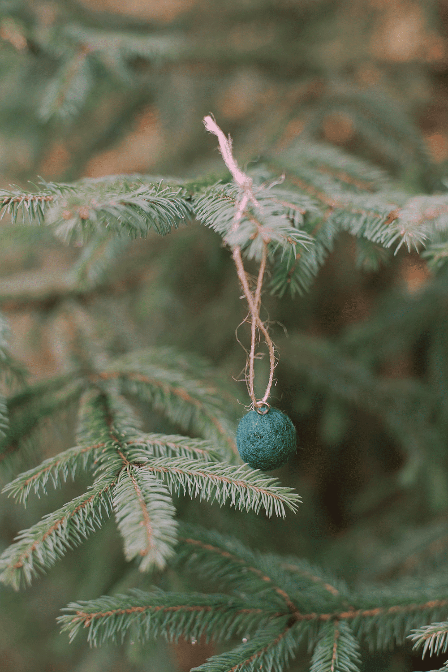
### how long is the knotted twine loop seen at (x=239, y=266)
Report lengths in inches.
5 in

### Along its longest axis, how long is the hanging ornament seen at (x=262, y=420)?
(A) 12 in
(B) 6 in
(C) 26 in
B

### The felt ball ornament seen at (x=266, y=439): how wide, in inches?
1 in

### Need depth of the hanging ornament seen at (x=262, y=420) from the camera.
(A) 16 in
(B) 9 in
B

